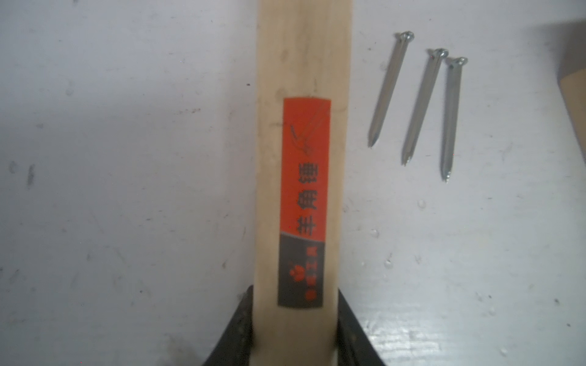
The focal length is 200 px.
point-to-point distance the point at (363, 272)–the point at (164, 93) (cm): 13.4
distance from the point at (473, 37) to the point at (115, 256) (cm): 21.6
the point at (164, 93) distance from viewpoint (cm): 11.0
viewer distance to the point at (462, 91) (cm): 11.0
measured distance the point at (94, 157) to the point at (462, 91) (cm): 19.7
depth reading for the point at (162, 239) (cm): 10.1
